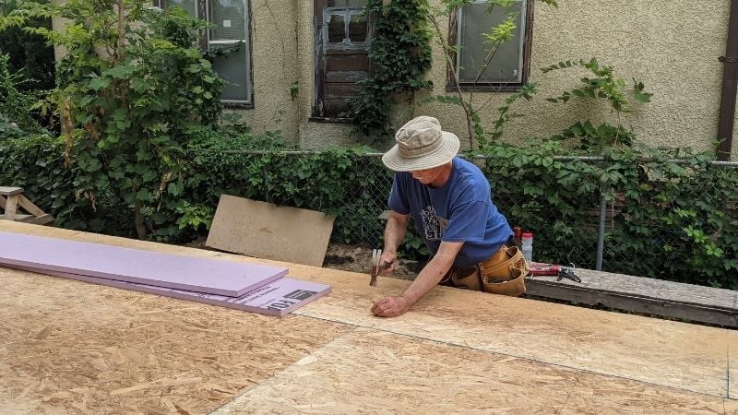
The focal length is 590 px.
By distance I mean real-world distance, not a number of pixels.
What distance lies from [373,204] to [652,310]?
267cm

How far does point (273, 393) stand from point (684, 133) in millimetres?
5387

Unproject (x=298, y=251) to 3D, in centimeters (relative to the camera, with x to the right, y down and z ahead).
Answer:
(-71, 44, 600)

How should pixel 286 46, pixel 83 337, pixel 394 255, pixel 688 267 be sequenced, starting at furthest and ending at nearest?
pixel 286 46, pixel 688 267, pixel 394 255, pixel 83 337

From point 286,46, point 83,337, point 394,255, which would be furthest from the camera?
point 286,46

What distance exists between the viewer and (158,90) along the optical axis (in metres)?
6.02

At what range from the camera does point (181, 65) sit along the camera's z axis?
20.6 ft

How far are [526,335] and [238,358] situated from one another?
3.39 ft

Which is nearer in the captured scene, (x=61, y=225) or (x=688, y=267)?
(x=688, y=267)

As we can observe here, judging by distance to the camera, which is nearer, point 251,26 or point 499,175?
point 499,175

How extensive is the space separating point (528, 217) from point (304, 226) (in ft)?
7.25

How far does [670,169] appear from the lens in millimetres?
4652

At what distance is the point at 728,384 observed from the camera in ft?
5.86

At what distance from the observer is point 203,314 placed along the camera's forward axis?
7.80 ft

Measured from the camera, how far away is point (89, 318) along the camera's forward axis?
233 cm

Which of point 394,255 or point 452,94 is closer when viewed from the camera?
point 394,255

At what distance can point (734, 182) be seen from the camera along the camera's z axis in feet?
15.0

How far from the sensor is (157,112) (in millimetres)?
6051

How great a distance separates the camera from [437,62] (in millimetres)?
6590

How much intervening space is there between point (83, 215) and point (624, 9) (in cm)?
624

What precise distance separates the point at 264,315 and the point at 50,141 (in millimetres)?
5703

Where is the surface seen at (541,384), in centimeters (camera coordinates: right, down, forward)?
(51, 53, 177)

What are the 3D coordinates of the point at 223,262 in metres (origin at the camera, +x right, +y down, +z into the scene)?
(-0.75, 0.28, 3.08)
